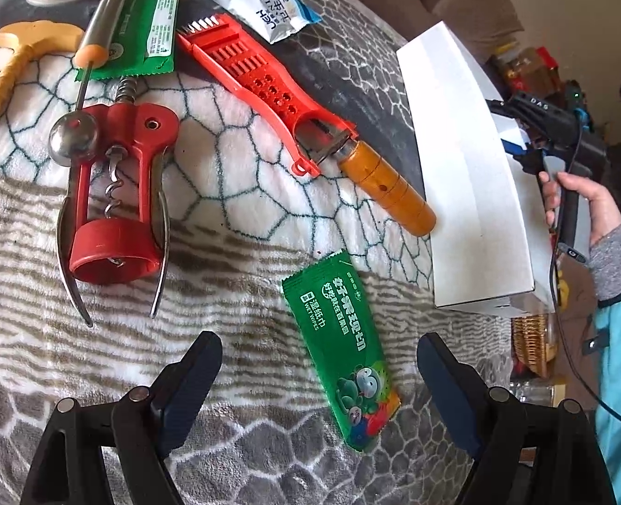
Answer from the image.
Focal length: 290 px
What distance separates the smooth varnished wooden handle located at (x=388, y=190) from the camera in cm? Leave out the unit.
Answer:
20.3
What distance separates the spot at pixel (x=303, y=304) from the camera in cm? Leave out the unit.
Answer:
15.5
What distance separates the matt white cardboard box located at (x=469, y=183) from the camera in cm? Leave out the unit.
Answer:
24.0
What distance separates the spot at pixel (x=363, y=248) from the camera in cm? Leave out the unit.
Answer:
20.2
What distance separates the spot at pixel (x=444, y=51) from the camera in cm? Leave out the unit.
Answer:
28.3
